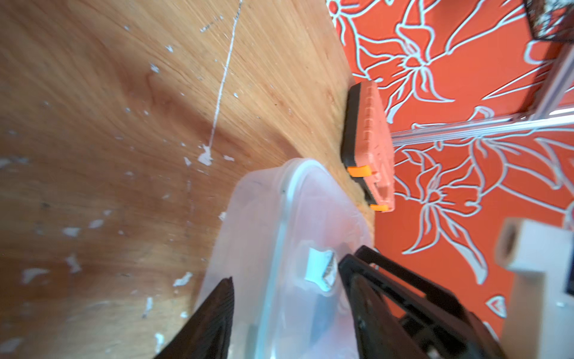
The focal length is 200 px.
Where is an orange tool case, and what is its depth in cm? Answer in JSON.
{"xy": [367, 151], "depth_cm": 35.0}
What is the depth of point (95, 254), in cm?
9.4
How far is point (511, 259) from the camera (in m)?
0.122
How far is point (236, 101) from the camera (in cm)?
17.3
